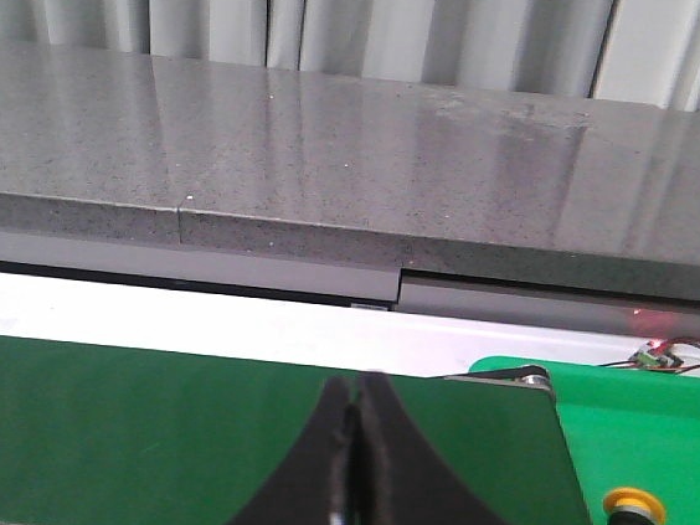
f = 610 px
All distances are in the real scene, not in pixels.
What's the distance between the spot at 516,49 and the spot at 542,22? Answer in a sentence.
I'd say 6.3 centimetres.
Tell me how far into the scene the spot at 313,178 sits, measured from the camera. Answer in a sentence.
I'd estimate 67.7 centimetres.
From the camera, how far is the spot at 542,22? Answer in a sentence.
The camera is 104.1 centimetres from the spot at 542,22.
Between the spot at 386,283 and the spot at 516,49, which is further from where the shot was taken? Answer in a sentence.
My answer is the spot at 516,49.
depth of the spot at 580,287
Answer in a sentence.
It's roughly 59.3 centimetres from the lens.
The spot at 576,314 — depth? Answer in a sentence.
The spot at 576,314 sits about 62.6 centimetres away.
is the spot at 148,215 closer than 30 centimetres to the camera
Nope
